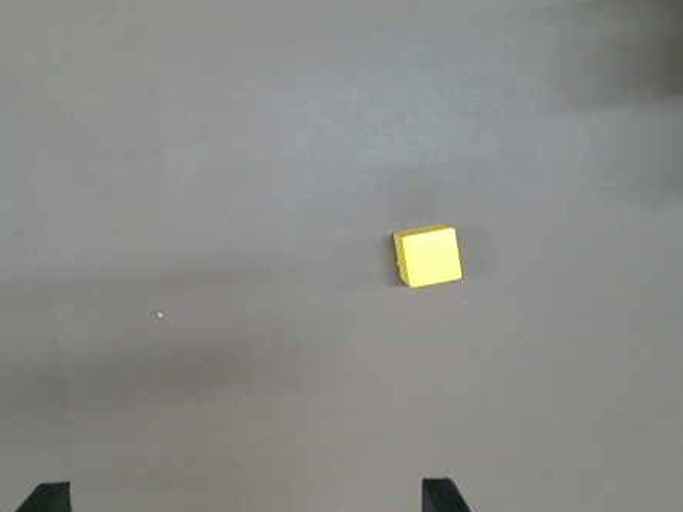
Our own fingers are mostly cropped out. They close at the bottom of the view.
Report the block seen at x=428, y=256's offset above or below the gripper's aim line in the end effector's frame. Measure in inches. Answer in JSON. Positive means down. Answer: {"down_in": -1.3}
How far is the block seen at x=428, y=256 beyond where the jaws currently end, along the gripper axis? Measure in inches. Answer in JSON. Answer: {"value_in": 15.2}
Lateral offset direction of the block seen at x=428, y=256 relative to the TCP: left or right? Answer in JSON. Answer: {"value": "right"}
